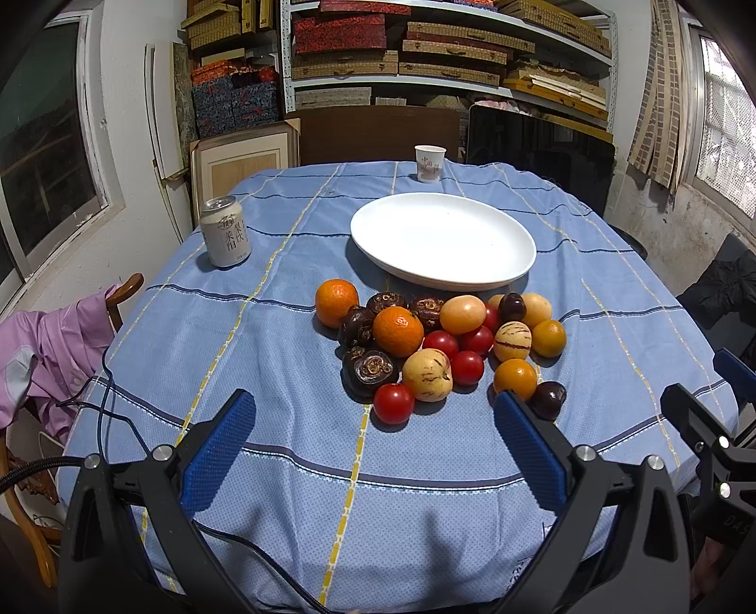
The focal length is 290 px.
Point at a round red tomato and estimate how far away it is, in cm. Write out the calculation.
Position in the image: (392, 401)
Edges: (373, 404), (413, 404)
Apparent size = 413 − 373 = 40 px
Real size ≈ 2.9 cm
Depth = focal length × real size ÷ apparent size = 290 × 2.9 ÷ 40 = 21.0 cm
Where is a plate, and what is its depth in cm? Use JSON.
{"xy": [444, 242], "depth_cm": 40.3}
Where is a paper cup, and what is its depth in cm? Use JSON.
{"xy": [429, 156], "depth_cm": 58.0}
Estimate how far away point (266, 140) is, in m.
1.230
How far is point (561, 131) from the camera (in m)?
1.096
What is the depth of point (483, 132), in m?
1.175
